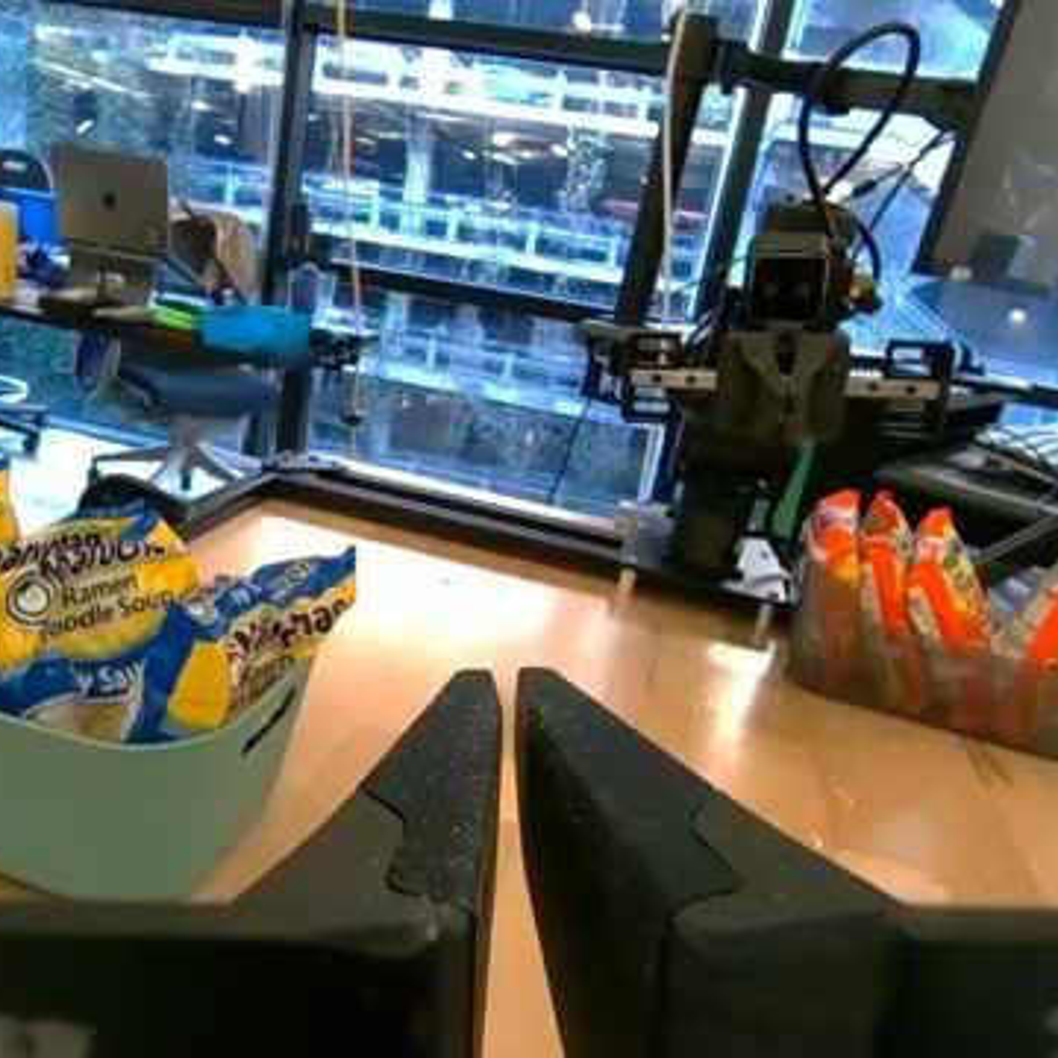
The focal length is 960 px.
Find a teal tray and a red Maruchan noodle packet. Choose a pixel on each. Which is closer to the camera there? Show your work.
Teal tray: at (104, 821), depth ≈ 32.9 cm
Red Maruchan noodle packet: at (947, 612), depth ≈ 58.4 cm
Depths: 32.9 < 58.4
Answer: teal tray
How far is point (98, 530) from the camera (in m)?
0.386
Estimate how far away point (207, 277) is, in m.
3.225
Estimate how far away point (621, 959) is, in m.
0.067
